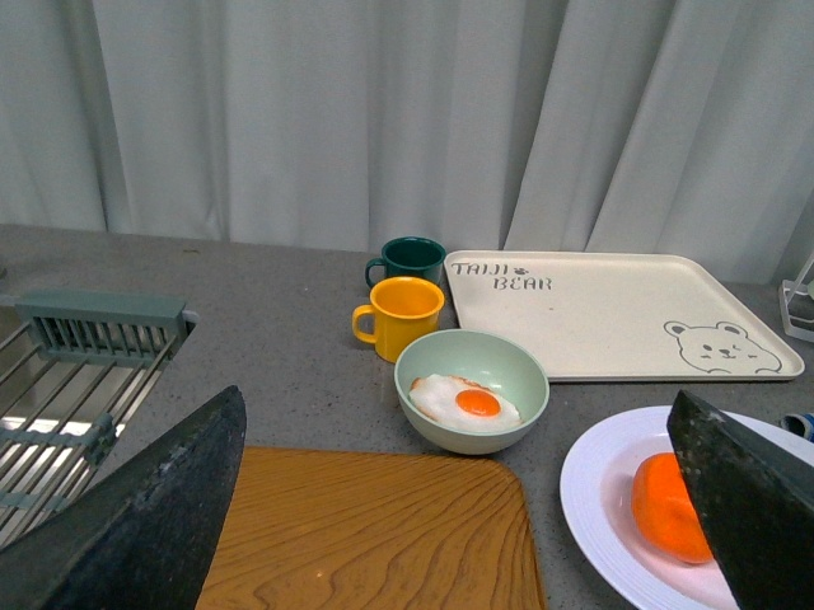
Should the hand be moved left or right to match up with the green bowl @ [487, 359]?
A. right
B. left
Answer:
A
Should the hand be moved left or right to match up with the wooden board @ [344, 530]?
A. left
B. right
Answer:
A
Should the hand be moved left or right to match up with the plate @ [654, 581]?
A. left
B. right
Answer:
B
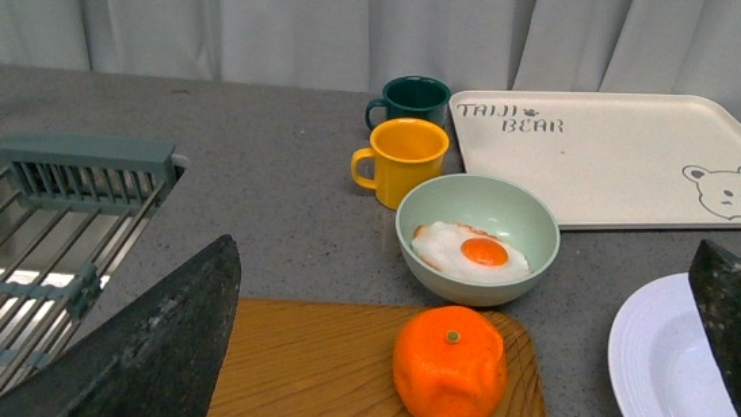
Should the hand be moved left or right to match up with the wooden board @ [305, 398]?
A. left
B. right
Answer:
A
Should the hand be moved left or right to match up with the green bowl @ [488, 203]?
A. left
B. right
Answer:
B
Should the hand be moved left or right to match up with the white plate @ [665, 379]?
A. right
B. left
Answer:
A
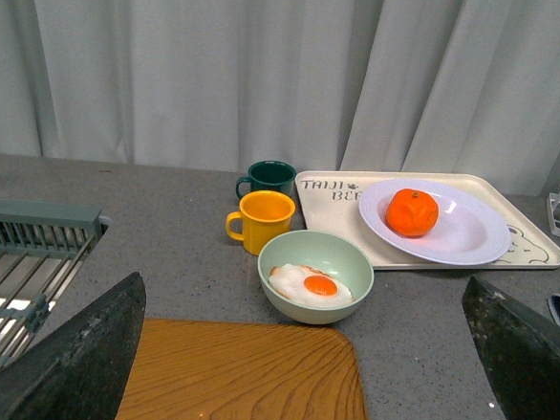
Should the hand be moved left or right to match up with the wooden board @ [214, 381]?
A. left
B. right
Answer:
A
Should the hand be moved left or right to match up with the green bowl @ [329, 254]?
A. left
B. right
Answer:
B
